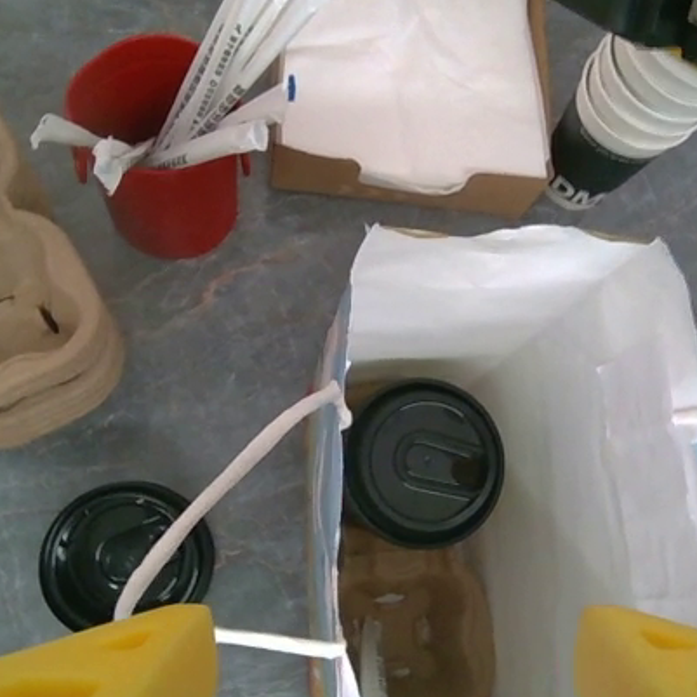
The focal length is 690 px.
What's the horizontal offset of the round black lid at (421,463) from the tool tip in this view?
right: 0.014 m

The brown cup carrier at (418,652) — how much sideways and how much up or down to line up?
right: 0.017 m, down: 0.284 m

Measure how far the loose black lid at (126,553) is from the gripper's fingertips.
0.339 m

Would a 0.1 m advance of the TCP along its approach vector fall short of the round black lid at (421,463)?
yes

What's the depth to the brown cup carrier at (418,652)?
0.450 m

